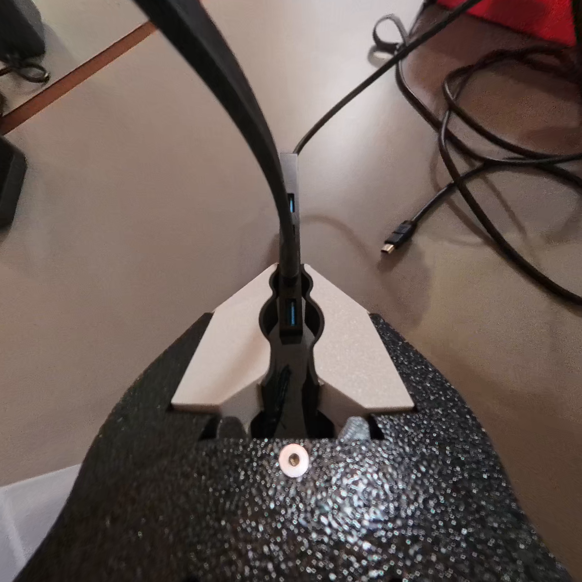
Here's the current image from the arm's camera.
**Question:** Depth reading at the spot at 374,257? In inches, please. No need to be exact. Say it as you would aloud.
**Answer:** seven inches

**Question:** Depth reading at the spot at 198,167? In inches, please. No need to be exact. Say it as you would aloud.
**Answer:** eight inches

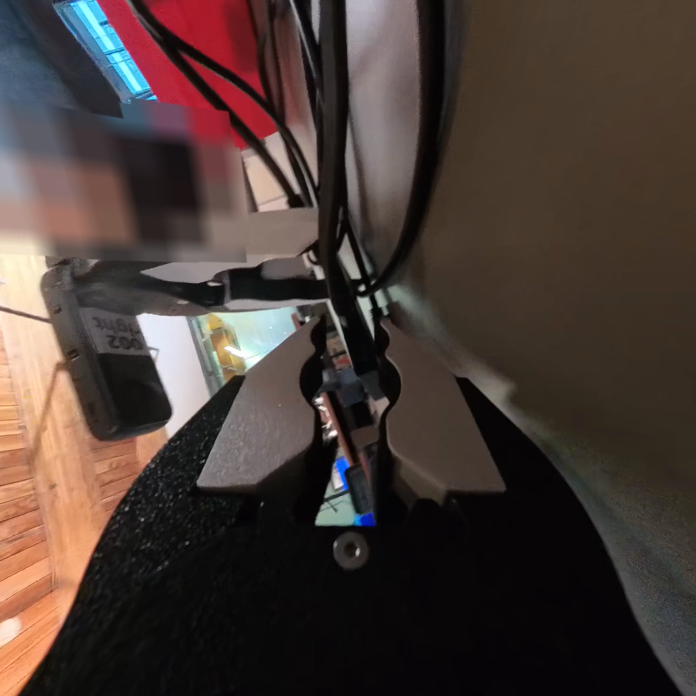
**Question:** Depth reading at the spot at 200,299? In inches, please. No need to be exact. Say it as you would aloud.
**Answer:** seven inches

**Question:** Depth reading at the spot at 399,212? In inches, please. No need to be exact. Say it as you would aloud.
**Answer:** four inches

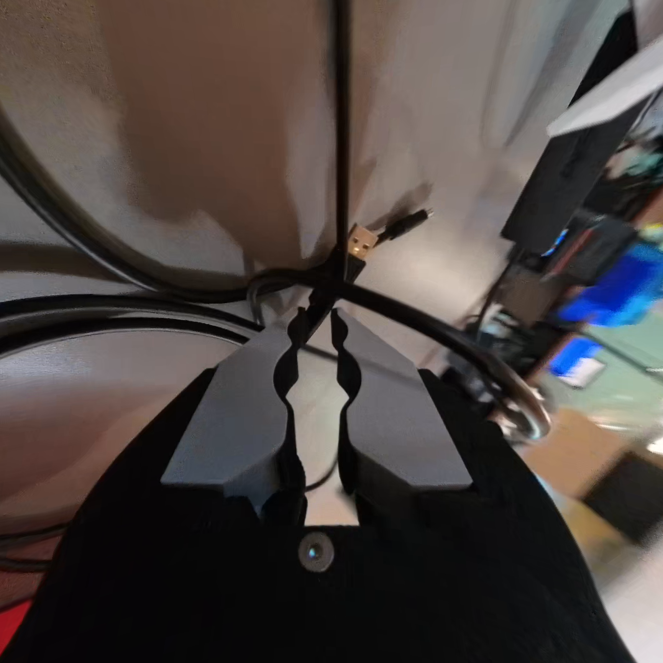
**Question:** Depth reading at the spot at 591,489? In inches, please. No need to be exact. Say it as you would aloud.
**Answer:** fifty inches

**Question:** Depth reading at the spot at 251,428? In inches, please. No need to be exact. Say it as you would aloud.
**Answer:** three inches

